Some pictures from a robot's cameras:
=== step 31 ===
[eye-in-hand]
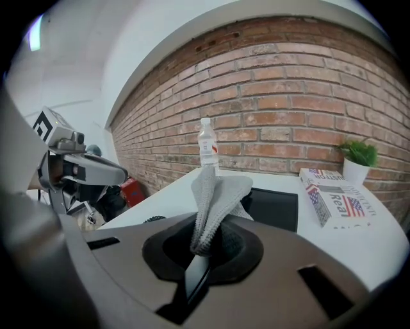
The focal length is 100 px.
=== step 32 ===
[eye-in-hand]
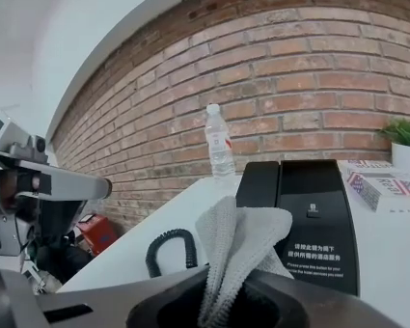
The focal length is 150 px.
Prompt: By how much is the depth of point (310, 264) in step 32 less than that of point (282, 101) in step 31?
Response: 0.179 m

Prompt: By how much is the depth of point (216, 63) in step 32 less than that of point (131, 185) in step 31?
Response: 0.479 m

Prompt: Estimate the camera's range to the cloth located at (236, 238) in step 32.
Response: About 0.093 m

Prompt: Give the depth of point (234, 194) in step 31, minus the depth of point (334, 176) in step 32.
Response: -0.022 m

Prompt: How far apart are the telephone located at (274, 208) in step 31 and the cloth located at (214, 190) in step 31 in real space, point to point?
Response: About 0.074 m

